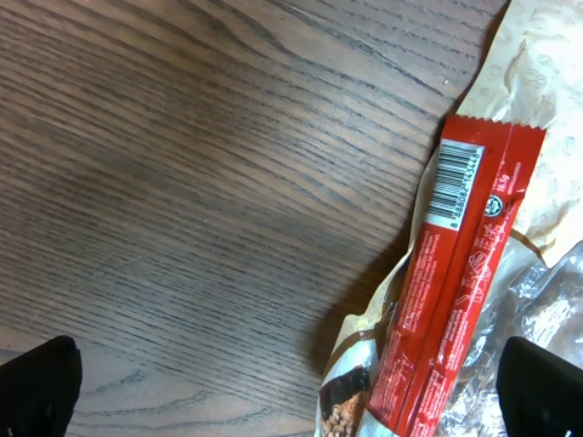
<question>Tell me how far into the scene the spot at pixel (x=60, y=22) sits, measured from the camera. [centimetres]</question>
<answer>The estimated depth of the spot at pixel (x=60, y=22) from the camera is 13.8 centimetres.</answer>
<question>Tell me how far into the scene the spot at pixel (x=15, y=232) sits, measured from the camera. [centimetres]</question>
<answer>The estimated depth of the spot at pixel (x=15, y=232) from the camera is 15.6 centimetres.</answer>
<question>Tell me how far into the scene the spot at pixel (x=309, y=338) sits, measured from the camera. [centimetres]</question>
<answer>The estimated depth of the spot at pixel (x=309, y=338) from the camera is 17.8 centimetres.</answer>
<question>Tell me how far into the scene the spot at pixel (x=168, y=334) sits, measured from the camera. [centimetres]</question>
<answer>The estimated depth of the spot at pixel (x=168, y=334) from the camera is 17.3 centimetres.</answer>
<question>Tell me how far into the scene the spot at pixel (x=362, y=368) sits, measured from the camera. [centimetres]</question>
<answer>The estimated depth of the spot at pixel (x=362, y=368) from the camera is 17.0 centimetres.</answer>
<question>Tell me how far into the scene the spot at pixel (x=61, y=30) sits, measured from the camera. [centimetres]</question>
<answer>The estimated depth of the spot at pixel (x=61, y=30) from the camera is 13.9 centimetres.</answer>
